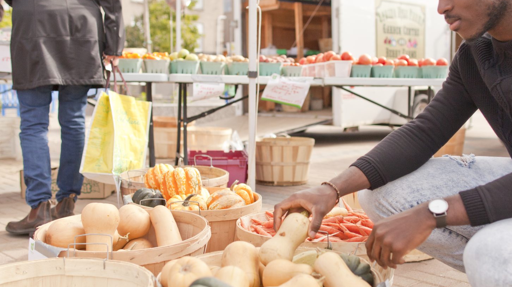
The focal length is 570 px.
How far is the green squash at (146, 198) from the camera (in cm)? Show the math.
Endpoints: (131, 195), (166, 202)
Actual size ≈ 20.4 cm
Size in the image = sqrt((166 - 131)^2 + (202 - 195)^2) = 36 px
Depth = focal length * actual size / size in the image = 570 * 20.4 / 36 = 323.0 cm
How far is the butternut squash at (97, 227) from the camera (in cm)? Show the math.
Endpoints: (100, 202), (100, 251)
Actual size ≈ 21.2 cm
Size in the image = 251 - 202 = 49 px
Depth = focal length * actual size / size in the image = 570 * 21.2 / 49 = 246.6 cm
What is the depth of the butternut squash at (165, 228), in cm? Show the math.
Endpoints: (160, 205), (170, 244)
Actual size ≈ 19.0 cm
Size in the image = sqrt((170 - 160)^2 + (244 - 205)^2) = 40 px
Depth = focal length * actual size / size in the image = 570 * 19.0 / 40 = 270.8 cm
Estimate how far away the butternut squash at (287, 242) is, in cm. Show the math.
Endpoints: (306, 215), (264, 265)
Actual size ≈ 24.6 cm
Size in the image = sqrt((306 - 264)^2 + (265 - 215)^2) = 65 px
Depth = focal length * actual size / size in the image = 570 * 24.6 / 65 = 215.7 cm
